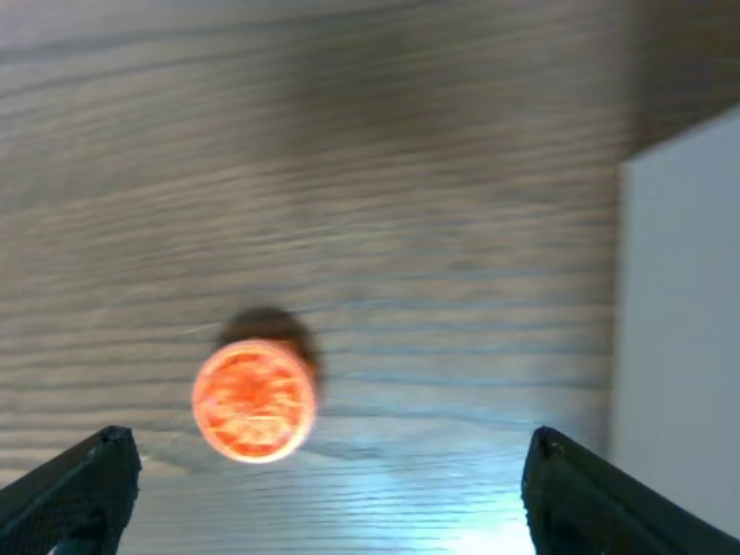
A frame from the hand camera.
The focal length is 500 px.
Along the gripper's axis, how far is the small orange round toy located at (x=253, y=401) ahead of the jaws? (in inches) Format: JSON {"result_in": 3.7}
Left or right of the gripper: the small orange round toy located at (x=253, y=401)? Format: JSON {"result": "left"}
